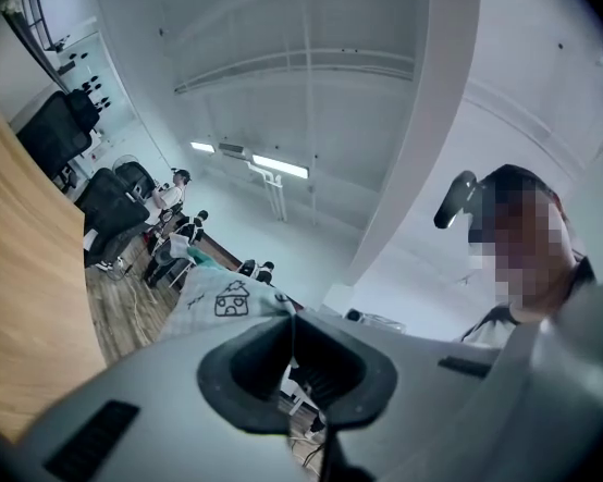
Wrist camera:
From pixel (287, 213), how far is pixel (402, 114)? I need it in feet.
9.5 ft.
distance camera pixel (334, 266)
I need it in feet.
10.0 ft.
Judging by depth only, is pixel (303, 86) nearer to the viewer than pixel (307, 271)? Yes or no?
Yes.
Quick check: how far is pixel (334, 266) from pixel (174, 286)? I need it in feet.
10.8 ft.
